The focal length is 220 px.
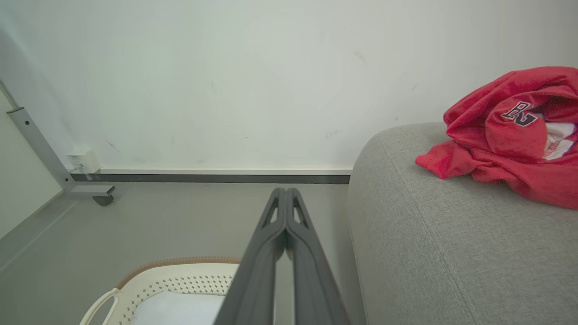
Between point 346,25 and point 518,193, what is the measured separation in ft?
1.712

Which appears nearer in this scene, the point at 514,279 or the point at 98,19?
the point at 514,279

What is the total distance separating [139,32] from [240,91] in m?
0.314

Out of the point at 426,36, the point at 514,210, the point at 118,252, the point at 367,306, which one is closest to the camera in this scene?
the point at 514,210

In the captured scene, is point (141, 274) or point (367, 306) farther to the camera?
point (141, 274)

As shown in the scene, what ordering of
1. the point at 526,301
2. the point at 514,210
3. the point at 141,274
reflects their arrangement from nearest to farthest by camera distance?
1. the point at 526,301
2. the point at 514,210
3. the point at 141,274

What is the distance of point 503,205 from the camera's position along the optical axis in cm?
23.1

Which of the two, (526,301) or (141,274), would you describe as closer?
(526,301)

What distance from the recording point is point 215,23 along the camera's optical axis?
22.51 inches

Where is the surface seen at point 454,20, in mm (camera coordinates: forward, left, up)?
(512, -406, 387)

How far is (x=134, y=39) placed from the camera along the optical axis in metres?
0.610

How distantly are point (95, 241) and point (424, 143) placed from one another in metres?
0.933

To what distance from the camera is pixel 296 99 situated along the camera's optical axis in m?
0.668

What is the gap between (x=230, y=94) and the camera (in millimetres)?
677

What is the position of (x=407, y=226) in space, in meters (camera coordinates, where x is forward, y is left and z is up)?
(0.278, -0.150, -0.060)

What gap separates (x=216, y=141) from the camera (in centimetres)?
78.2

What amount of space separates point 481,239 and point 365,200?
19.3 centimetres

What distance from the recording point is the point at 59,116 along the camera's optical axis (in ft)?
2.550

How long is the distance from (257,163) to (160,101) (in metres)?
0.373

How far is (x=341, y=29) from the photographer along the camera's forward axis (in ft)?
1.808

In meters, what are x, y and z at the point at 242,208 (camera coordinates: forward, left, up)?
(0.767, 0.158, -0.100)

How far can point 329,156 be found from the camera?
0.775 m

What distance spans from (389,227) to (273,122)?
20.53 inches
